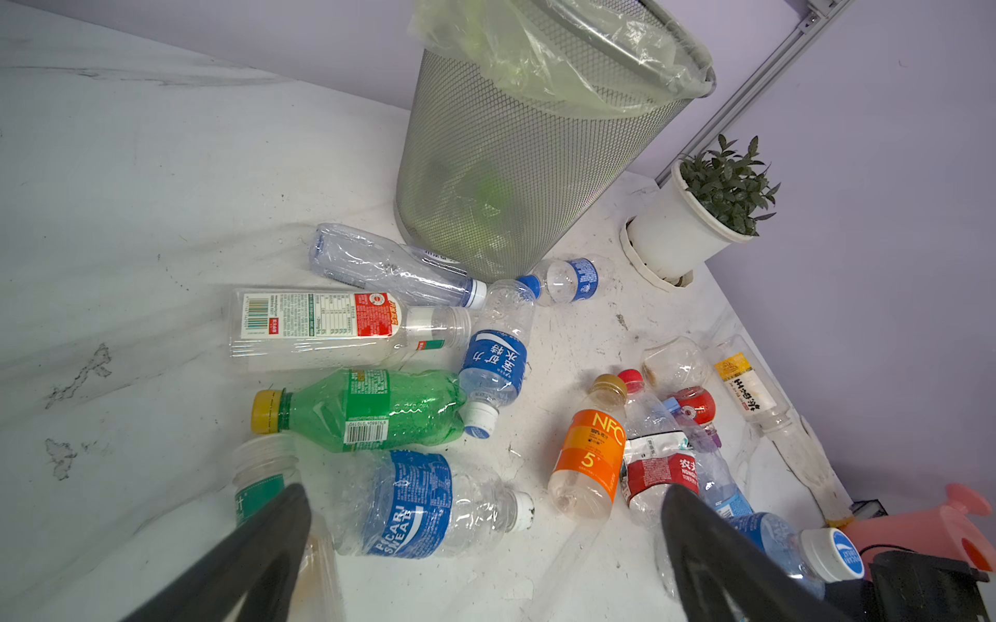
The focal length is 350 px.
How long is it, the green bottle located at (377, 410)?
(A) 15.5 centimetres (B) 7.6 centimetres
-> A
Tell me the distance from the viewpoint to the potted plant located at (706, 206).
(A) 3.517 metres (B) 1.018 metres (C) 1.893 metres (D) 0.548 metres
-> D
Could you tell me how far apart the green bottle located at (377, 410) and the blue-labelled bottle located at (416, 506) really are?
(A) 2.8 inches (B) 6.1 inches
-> A
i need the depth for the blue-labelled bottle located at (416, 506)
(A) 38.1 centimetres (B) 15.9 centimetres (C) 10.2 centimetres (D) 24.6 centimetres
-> D
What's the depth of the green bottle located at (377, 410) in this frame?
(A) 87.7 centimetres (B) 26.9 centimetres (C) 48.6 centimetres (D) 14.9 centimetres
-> B
